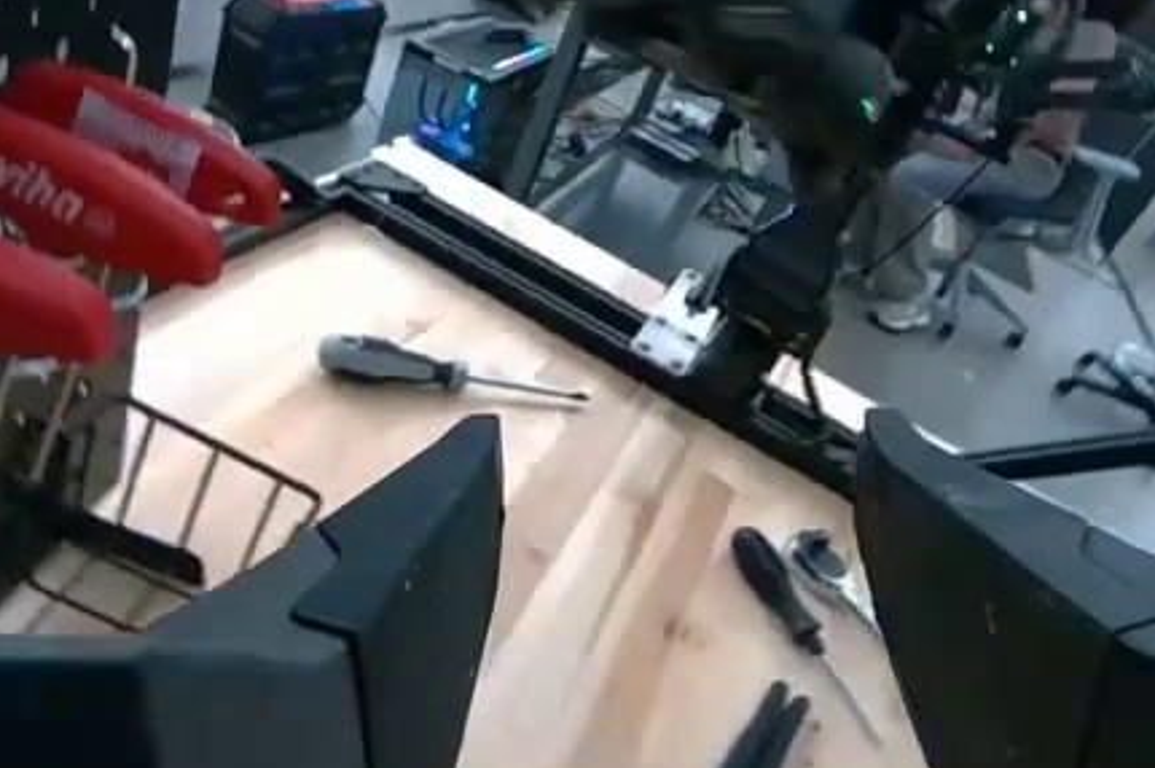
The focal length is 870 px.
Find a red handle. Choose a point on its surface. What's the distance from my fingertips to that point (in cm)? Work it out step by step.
Where the fingertips would meet: at (685, 460), depth: about 11.0 cm
Red handle: at (81, 100), depth: about 22.8 cm
Ahead = object depth - fingertip depth = 22.8 - 11.0 = 11.8 cm
Right of the fingertips: about -14.8 cm
Down from the fingertips: about -7.4 cm
Distance = sqrt(ahead^2 + right^2 + down^2) = sqrt(11.8^2 + (-14.8)^2 + (-7.4)^2) = 20.3 cm
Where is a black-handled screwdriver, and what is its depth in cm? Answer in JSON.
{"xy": [363, 358], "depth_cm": 57.5}
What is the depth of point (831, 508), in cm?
68.5
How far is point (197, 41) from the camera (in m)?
2.724
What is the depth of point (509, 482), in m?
0.571
